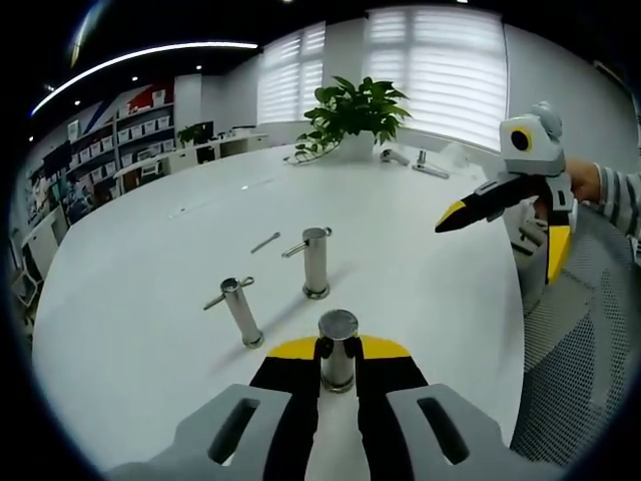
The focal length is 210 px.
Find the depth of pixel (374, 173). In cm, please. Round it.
63 centimetres
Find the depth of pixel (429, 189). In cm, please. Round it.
54 centimetres
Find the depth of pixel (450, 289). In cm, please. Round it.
21 centimetres
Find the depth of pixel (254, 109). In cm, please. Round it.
348 centimetres
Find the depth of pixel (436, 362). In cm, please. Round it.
14 centimetres
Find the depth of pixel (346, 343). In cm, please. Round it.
10 centimetres
